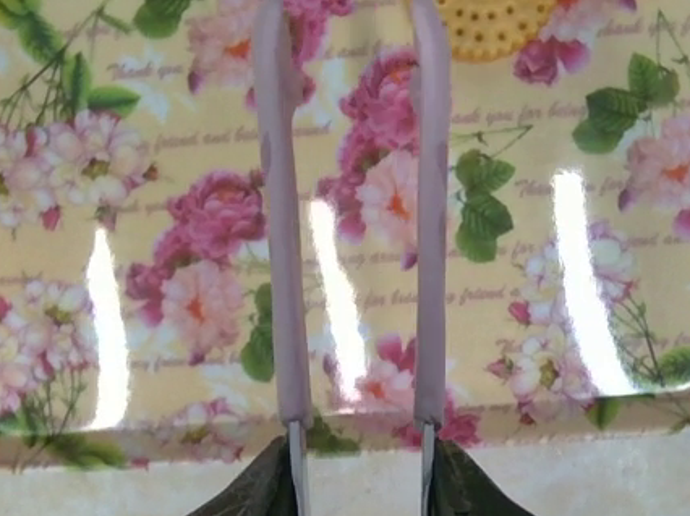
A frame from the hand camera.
Compared with the jaws, the floral tray at 55,107 is off to the left.
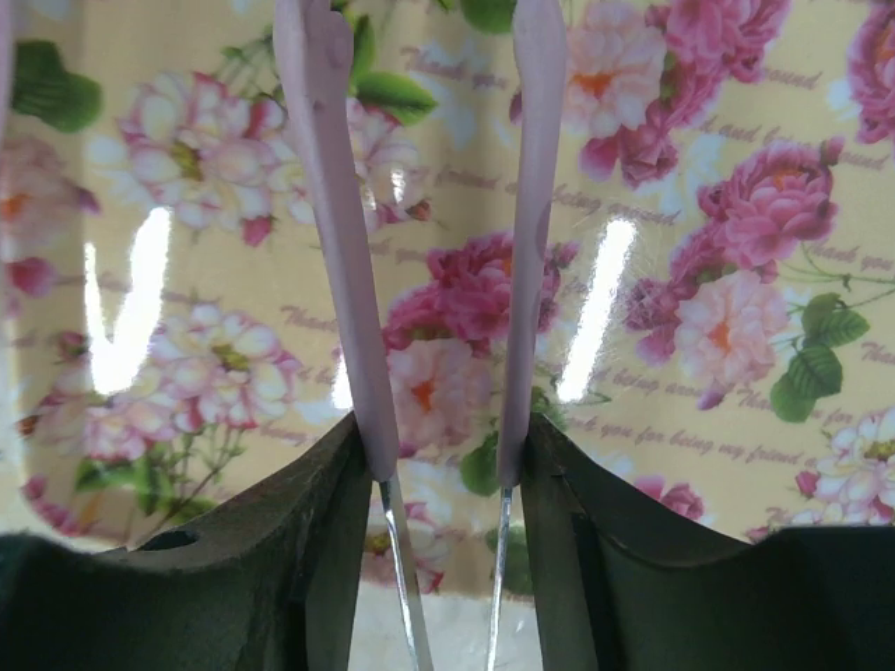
Compared with the jaws, the glossy floral tray at 797,366 is off to the right.
